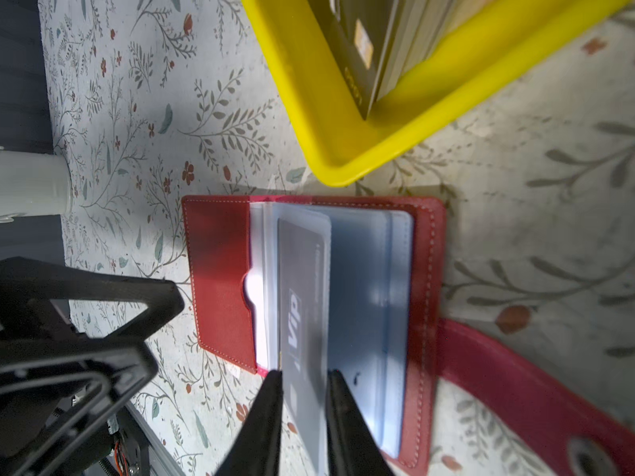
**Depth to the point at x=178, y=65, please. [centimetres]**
approximately 18.8 centimetres

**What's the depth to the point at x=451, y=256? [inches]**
approximately 3.9 inches

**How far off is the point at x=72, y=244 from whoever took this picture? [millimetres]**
approximately 428 millimetres

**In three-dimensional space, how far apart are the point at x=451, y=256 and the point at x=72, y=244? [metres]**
approximately 0.564 metres

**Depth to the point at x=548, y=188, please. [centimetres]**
approximately 8.1 centimetres

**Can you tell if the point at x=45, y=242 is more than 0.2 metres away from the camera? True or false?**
true

